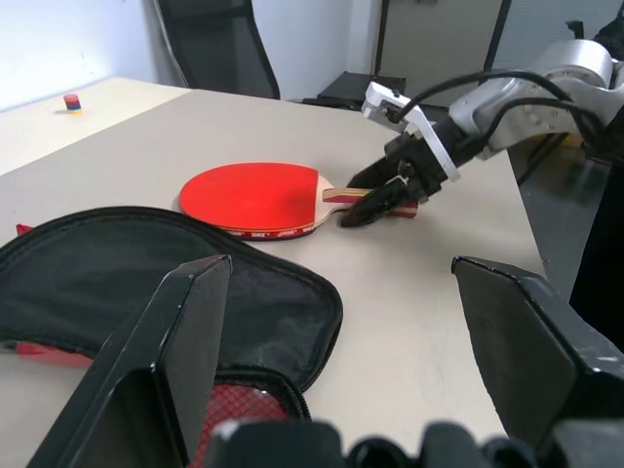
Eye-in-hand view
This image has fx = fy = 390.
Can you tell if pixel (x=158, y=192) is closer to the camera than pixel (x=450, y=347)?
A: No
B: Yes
A
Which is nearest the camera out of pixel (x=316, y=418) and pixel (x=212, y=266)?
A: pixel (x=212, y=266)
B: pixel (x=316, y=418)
A
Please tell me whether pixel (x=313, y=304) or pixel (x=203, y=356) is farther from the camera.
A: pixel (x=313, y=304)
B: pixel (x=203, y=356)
A
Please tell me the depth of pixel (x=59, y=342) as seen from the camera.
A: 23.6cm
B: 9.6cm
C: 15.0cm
A
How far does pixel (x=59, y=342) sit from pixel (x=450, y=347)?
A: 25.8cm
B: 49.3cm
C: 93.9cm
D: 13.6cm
A
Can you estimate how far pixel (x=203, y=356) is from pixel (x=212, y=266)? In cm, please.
2.0cm
